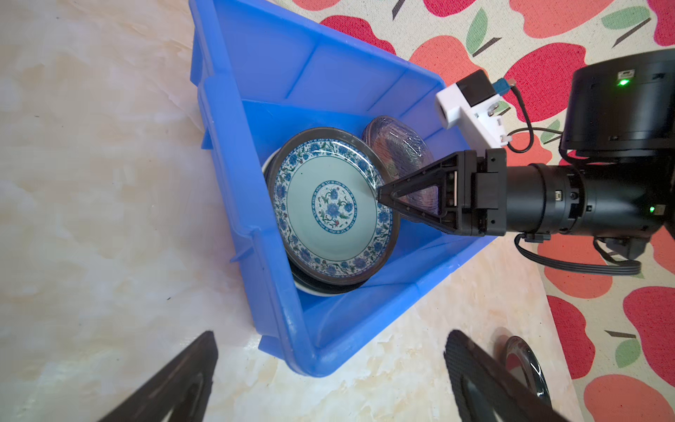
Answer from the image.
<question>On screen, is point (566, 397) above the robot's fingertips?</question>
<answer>no</answer>
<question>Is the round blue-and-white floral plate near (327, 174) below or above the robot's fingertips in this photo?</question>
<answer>above</answer>
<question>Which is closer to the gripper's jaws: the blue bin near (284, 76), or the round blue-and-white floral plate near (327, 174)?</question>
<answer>the round blue-and-white floral plate</answer>
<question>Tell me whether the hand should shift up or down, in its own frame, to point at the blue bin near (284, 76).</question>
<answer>up</answer>
